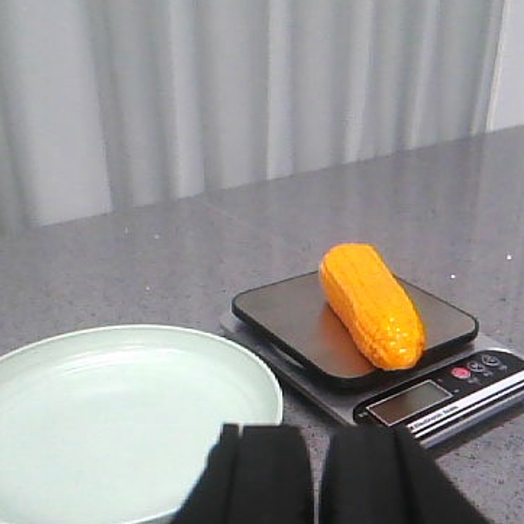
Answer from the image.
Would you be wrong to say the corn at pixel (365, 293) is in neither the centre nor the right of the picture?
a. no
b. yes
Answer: b. yes
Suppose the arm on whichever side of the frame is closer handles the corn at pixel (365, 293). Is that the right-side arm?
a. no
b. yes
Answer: b. yes
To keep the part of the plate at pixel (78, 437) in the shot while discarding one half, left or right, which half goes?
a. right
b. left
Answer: a. right
